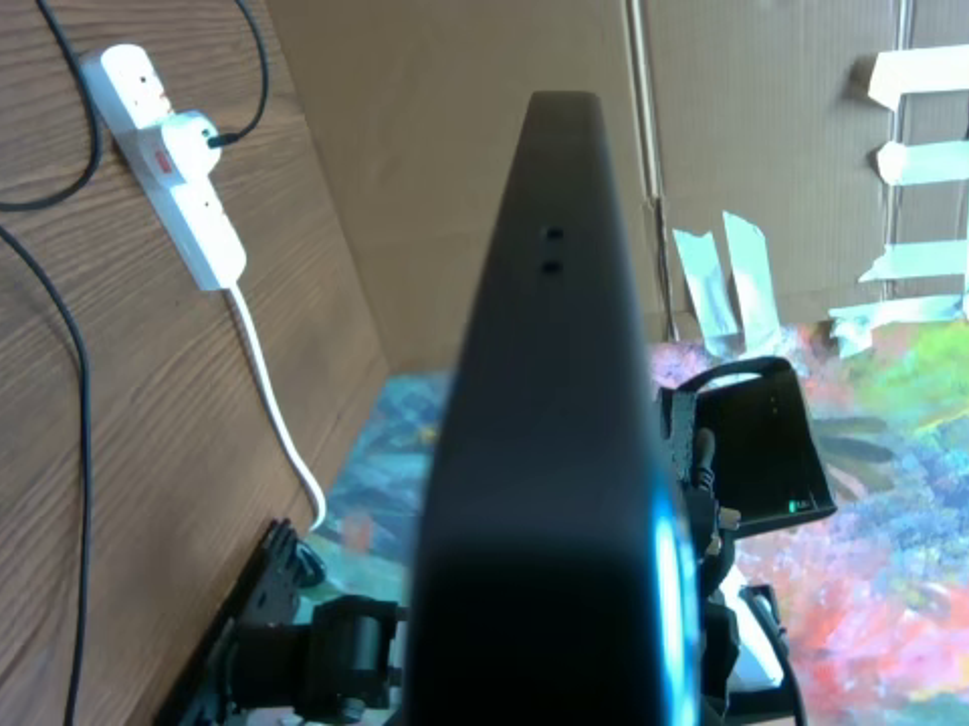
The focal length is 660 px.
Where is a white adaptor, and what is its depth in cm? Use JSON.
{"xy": [160, 138], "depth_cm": 50.8}
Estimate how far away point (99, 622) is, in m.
0.447
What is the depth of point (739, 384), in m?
0.254
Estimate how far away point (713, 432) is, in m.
0.250
